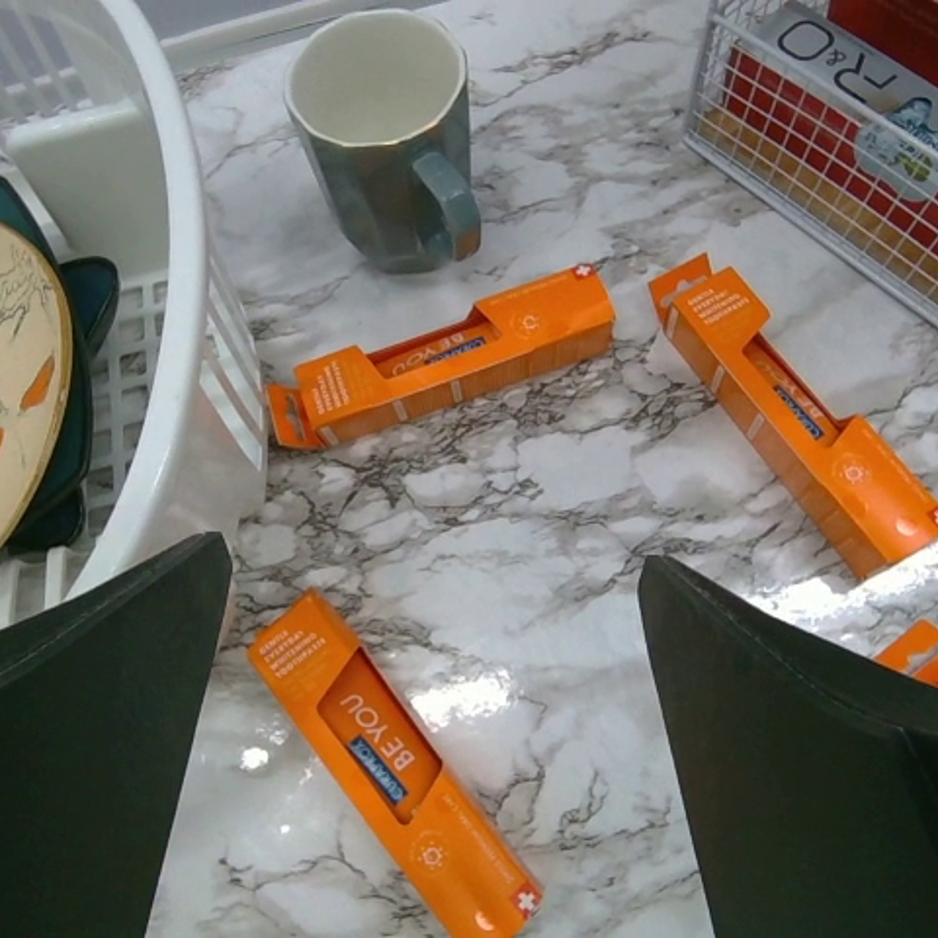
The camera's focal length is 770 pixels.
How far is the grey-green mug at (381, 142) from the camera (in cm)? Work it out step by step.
True size: about 7.3 cm
Endpoints: (306, 149), (467, 135)
Size in pixels = sqrt((467 - 306)^2 + (149 - 135)^2) = 162 px
Depth = focal length * true size / size in pixels = 770 * 7.3 / 162 = 34.7 cm
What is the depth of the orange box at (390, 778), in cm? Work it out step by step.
True size: about 4.0 cm
Endpoints: (356, 804), (433, 747)
Size in pixels = sqrt((433 - 356)^2 + (804 - 747)^2) = 96 px
Depth = focal length * true size / size in pixels = 770 * 4.0 / 96 = 32.1 cm
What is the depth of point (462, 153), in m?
0.356
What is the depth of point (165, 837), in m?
0.122
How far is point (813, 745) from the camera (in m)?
0.077
